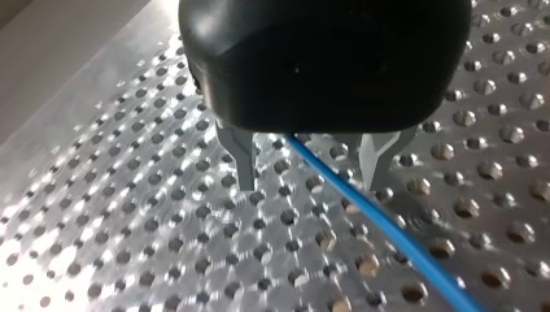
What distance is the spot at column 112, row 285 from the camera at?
7.4 inches
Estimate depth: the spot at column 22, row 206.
9.2 inches
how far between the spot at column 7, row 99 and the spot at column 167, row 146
69.5 inches
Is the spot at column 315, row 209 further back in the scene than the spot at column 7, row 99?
no
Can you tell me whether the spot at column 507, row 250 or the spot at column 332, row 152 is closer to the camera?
the spot at column 507, row 250
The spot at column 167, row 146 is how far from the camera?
8.8 inches
